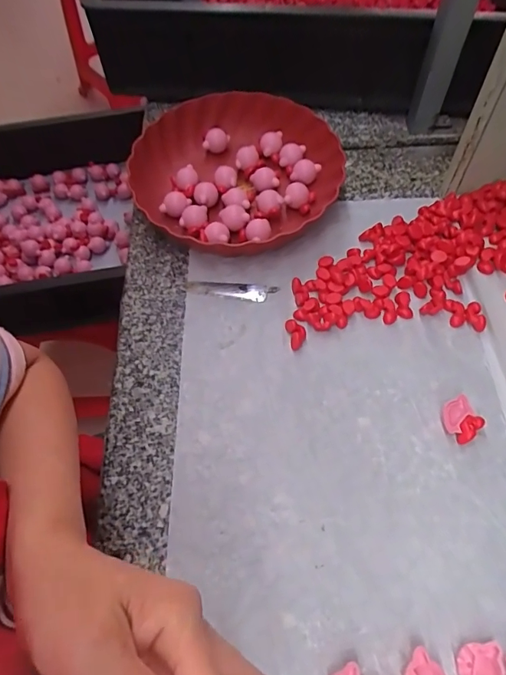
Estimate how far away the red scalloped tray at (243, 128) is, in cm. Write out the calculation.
Edge pixels: (128, 173), (344, 173)
True span across the view ≈ 25.7 cm
Apparent span = 344 - 128 = 216 px
Focal length ≈ 450 px
Distance from the camera = focal length · true span / apparent span = 450 · 25.7 / 216 = 53.5 cm
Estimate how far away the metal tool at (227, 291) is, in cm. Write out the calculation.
Edge pixels: (185, 284), (275, 293)
True span across the view ≈ 9.7 cm
Apparent span = √((275 - 185)² + (293 - 284)²) = 90 px
Distance from the camera = focal length · true span / apparent span = 450 · 9.7 / 90 = 48.5 cm
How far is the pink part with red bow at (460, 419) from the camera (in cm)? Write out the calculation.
Edge pixels: (446, 403), (475, 437)
True span across the view ≈ 4.0 cm
Apparent span = √((475 - 446)² + (437 - 403)²) = 45 px
Distance from the camera = focal length · true span / apparent span = 450 · 4.0 / 45 = 40.0 cm
